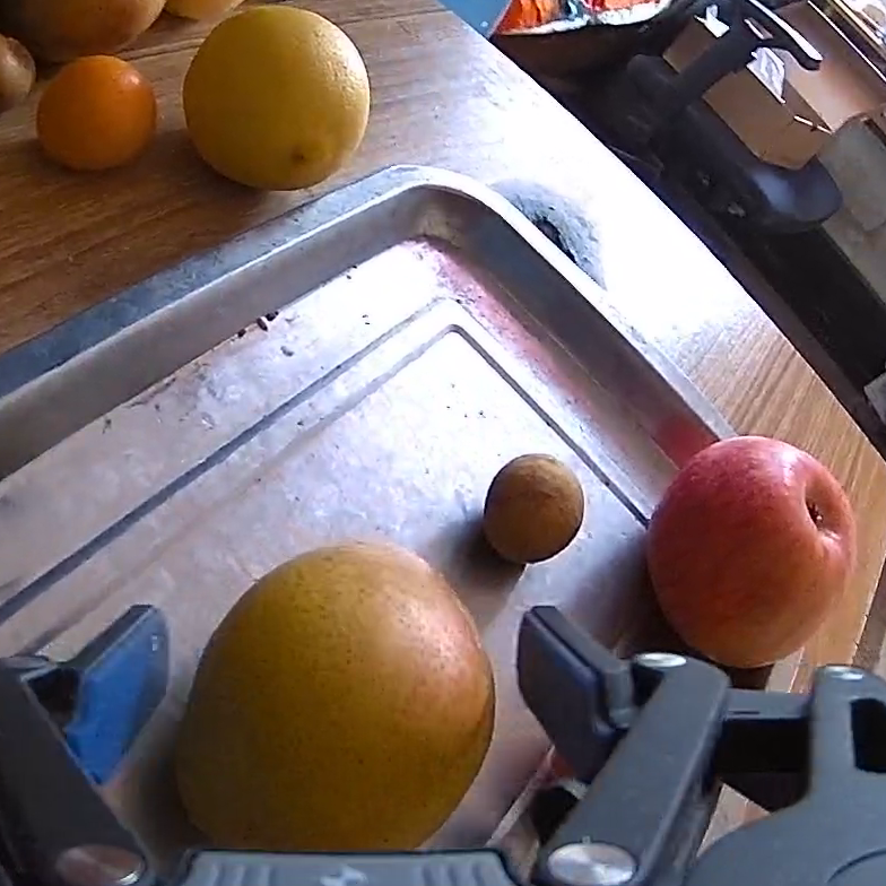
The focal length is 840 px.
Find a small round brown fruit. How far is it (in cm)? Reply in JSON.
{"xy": [533, 510], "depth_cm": 20.7}
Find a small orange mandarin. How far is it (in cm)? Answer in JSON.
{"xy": [96, 112], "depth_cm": 21.4}
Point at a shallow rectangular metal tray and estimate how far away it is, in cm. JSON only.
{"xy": [68, 338], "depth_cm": 18.2}
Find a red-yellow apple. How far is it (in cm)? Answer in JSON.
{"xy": [750, 549], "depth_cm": 19.8}
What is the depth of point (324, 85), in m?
0.228
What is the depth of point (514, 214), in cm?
28.6
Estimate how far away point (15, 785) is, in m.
0.070
